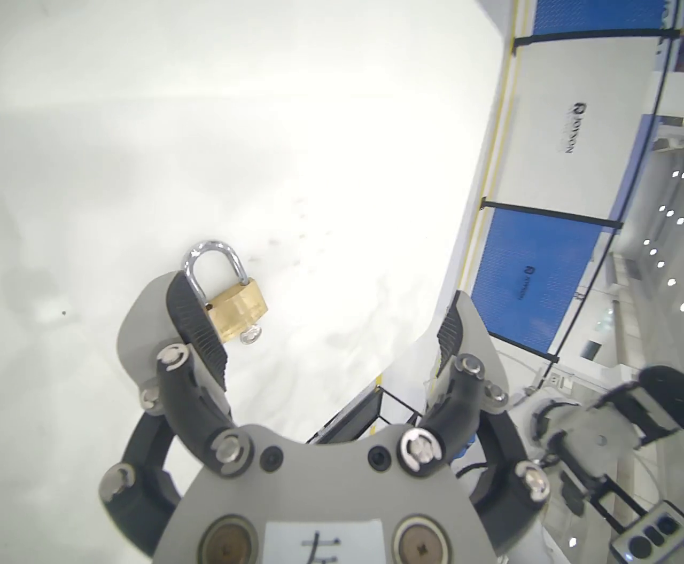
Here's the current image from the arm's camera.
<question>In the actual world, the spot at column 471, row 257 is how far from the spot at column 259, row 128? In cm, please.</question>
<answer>Around 339.3 centimeters.</answer>
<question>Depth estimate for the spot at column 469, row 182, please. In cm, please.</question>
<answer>Roughly 48.7 centimeters.</answer>
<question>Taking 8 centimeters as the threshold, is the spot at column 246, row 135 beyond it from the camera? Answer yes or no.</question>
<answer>Yes.</answer>
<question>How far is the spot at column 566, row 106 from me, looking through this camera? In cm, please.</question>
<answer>About 197.5 centimeters.</answer>
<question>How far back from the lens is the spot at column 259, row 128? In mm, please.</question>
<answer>Looks like 165 millimeters.</answer>
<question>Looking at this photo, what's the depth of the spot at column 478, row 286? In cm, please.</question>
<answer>Roughly 310.9 centimeters.</answer>
